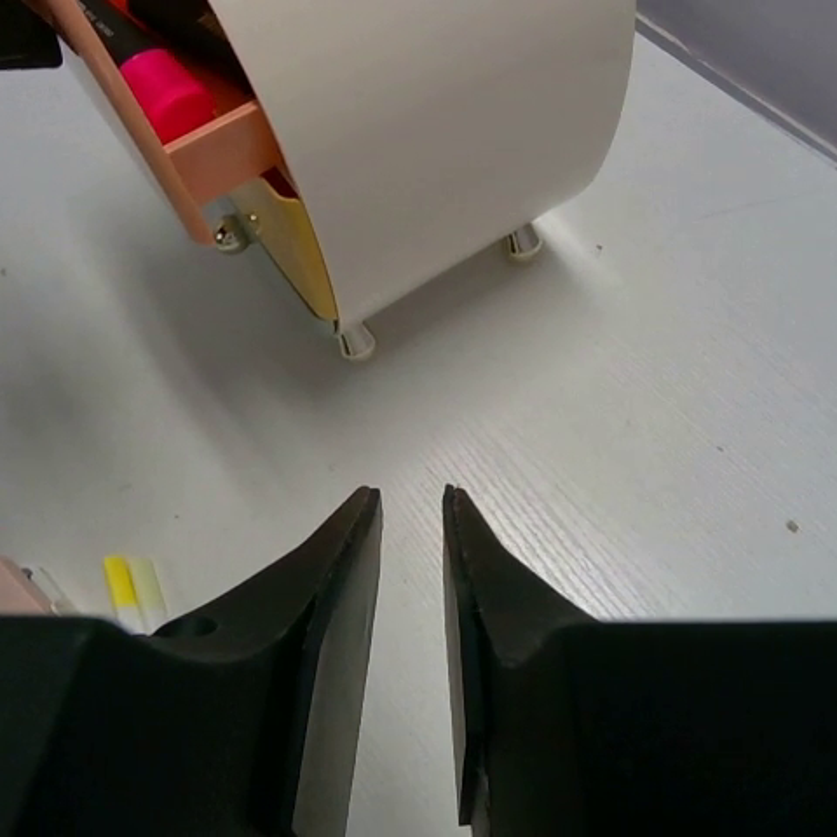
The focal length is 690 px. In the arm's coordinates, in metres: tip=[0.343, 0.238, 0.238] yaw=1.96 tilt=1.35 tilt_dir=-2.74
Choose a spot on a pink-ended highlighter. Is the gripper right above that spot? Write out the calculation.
Pink-ended highlighter: at (178, 105)
Spot straight below the gripper: (454, 656)
Error right in the image ≈ -0.082 m
Error up in the image ≈ 0.144 m
Image right, in the arm's axes = (cos(yaw), sin(yaw)) = (cos(1.96), sin(1.96)) = (-0.379, 0.925)
Image up, in the arm's axes = (-sin(yaw), cos(yaw)) = (-0.925, -0.379)
Move = error right × image right + error up × image up = -0.082 × (-0.379, 0.925) + 0.144 × (-0.925, -0.379) = (-0.102, -0.130) m
Goal = tip + move = (0.343, 0.238) + (-0.102, -0.130) = (0.241, 0.108) m
Length of the move = √((-0.102)² + (-0.130)²) = 0.165 m
Lined up (within 0.02 m)? 0.165 ≥ 0.02, so no
